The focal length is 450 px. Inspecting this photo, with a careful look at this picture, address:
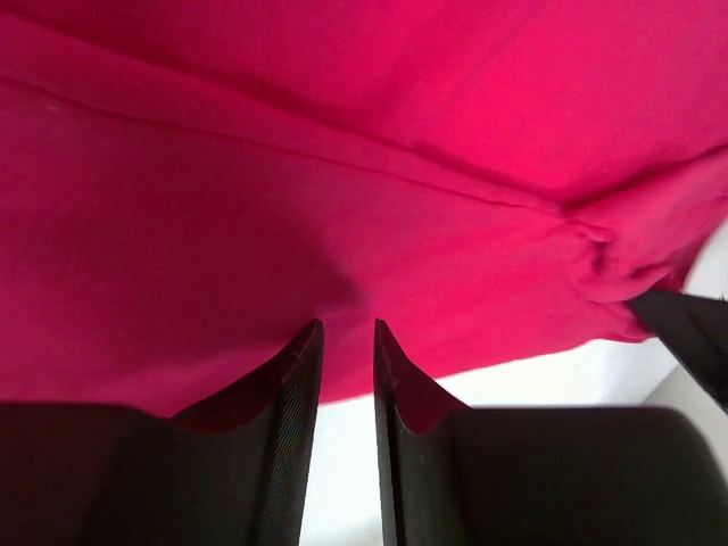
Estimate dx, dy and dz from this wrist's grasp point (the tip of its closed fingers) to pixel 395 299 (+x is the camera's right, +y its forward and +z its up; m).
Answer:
(0.018, 0.020, 0.008)

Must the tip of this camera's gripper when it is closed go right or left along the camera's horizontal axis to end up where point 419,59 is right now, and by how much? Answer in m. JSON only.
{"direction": "right", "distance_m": 0.021}

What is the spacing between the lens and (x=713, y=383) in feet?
0.90

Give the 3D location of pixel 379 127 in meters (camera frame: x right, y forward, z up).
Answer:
(0.004, 0.124, 0.041)

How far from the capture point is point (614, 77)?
0.529ft

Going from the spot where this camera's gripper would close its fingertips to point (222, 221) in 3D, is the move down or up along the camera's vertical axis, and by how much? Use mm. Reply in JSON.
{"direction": "up", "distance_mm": 31}

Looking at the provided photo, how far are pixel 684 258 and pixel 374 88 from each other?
287mm

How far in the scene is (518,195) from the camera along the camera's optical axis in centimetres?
16.9

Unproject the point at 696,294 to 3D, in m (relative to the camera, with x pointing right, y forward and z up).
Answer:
(0.335, 0.445, -0.017)

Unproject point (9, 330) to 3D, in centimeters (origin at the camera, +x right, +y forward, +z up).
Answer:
(-8.1, 10.1, -1.2)

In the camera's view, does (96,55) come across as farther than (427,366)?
No

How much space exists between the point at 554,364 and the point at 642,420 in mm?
323

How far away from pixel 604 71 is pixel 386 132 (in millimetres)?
91

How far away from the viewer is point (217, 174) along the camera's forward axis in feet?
0.35

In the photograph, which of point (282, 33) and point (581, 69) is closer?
point (282, 33)

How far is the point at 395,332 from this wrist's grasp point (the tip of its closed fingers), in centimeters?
3.8

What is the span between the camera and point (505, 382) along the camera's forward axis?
0.29 metres

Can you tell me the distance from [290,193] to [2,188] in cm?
6.1

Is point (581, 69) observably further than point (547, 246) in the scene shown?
No

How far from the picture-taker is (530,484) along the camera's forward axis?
0.03 metres

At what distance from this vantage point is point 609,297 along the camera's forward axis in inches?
10.38

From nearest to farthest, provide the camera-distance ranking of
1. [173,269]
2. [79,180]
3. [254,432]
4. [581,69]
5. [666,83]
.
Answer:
[254,432]
[79,180]
[173,269]
[581,69]
[666,83]

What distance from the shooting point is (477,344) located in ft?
0.74

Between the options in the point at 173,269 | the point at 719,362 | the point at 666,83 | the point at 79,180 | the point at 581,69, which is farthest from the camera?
the point at 719,362

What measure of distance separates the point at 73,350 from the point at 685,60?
0.775 ft

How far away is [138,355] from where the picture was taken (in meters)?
0.12

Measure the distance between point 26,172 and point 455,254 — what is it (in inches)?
5.22
